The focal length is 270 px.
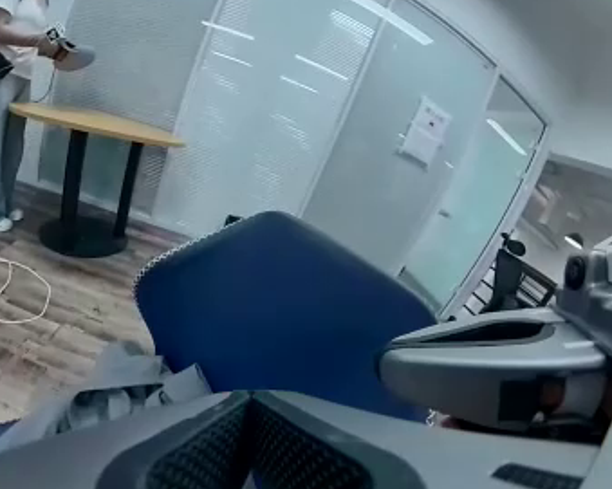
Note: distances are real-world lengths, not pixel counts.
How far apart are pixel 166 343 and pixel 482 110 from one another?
9.235ft

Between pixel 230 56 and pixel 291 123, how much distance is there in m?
0.624

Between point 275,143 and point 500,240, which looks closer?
point 275,143

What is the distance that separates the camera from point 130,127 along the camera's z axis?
1183mm

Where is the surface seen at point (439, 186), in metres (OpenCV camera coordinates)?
(1.161, -0.500, 2.324)

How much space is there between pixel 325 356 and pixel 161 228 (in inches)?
78.27

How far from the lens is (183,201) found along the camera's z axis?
190.1 centimetres

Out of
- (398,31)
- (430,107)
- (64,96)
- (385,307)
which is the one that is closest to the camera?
(385,307)

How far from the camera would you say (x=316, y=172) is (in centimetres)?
205.1

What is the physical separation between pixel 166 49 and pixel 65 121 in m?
1.117

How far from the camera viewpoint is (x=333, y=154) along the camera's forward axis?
79.74 inches

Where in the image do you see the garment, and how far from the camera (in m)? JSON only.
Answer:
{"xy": [103, 387], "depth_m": 0.279}

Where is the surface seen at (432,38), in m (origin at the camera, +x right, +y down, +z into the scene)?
(1.030, -1.568, 1.829)

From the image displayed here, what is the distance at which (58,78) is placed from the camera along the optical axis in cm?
131.3

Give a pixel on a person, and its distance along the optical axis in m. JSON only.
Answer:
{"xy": [22, 71], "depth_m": 0.789}

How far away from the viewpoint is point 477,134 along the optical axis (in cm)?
221.2

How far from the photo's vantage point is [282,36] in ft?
5.351

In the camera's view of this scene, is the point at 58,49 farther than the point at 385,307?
Yes

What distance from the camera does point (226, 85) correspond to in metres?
1.673
